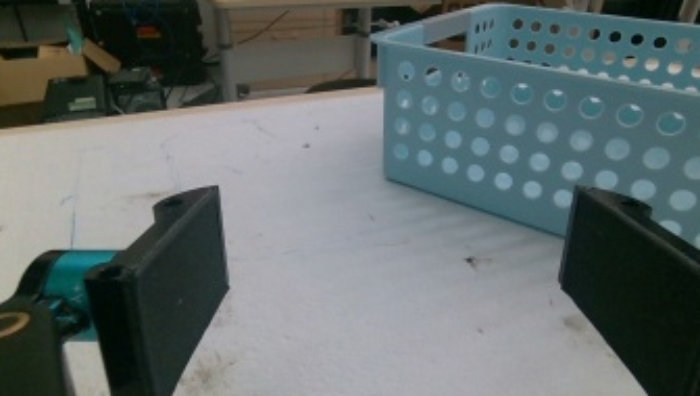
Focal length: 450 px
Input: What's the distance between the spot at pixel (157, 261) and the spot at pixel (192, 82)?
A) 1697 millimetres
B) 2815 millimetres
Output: B) 2815 millimetres
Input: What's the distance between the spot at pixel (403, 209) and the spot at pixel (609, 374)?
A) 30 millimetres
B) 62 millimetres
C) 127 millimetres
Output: C) 127 millimetres
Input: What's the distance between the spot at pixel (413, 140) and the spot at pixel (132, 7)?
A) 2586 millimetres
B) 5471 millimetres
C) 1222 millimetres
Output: A) 2586 millimetres
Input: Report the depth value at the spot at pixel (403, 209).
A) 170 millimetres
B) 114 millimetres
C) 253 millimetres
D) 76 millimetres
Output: C) 253 millimetres
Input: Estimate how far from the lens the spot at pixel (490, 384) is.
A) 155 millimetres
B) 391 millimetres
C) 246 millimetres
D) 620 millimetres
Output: A) 155 millimetres
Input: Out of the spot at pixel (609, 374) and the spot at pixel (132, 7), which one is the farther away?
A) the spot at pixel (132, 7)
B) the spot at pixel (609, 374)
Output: A) the spot at pixel (132, 7)
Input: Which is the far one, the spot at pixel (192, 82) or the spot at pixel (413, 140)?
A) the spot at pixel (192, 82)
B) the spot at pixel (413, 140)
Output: A) the spot at pixel (192, 82)
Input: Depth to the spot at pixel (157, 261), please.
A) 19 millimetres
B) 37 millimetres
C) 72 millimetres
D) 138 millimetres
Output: C) 72 millimetres
